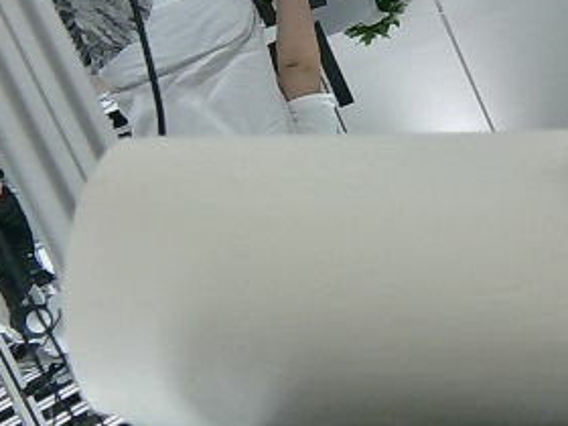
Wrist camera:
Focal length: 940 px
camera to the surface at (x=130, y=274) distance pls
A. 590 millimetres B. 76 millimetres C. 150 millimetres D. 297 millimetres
C.
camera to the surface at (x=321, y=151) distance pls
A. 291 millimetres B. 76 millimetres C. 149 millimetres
C.
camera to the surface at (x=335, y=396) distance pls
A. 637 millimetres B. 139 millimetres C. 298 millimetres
B.
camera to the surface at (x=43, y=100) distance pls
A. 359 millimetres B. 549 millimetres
B.
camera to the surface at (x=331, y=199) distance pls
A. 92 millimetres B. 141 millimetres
B.
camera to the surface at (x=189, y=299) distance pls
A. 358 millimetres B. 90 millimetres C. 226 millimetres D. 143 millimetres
D.
